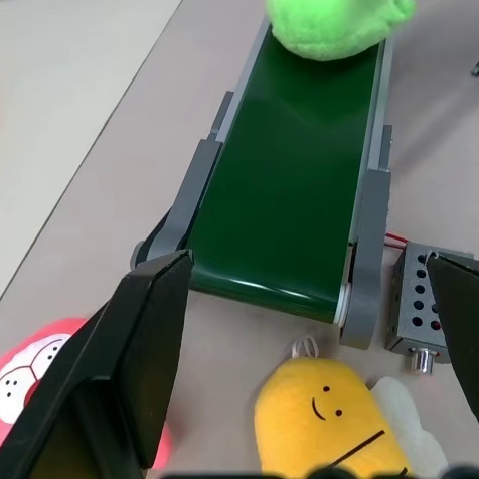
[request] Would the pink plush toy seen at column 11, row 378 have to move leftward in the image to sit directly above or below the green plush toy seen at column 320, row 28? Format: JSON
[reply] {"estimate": "no"}
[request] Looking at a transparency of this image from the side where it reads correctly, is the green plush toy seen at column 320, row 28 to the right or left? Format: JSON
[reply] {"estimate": "right"}
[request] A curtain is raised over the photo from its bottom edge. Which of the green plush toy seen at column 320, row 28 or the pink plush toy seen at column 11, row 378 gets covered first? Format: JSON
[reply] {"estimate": "the pink plush toy"}
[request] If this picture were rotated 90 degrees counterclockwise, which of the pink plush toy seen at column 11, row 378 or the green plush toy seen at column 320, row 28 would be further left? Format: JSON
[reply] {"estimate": "the green plush toy"}
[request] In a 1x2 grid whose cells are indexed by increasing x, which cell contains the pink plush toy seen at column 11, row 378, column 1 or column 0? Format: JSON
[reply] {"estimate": "column 0"}
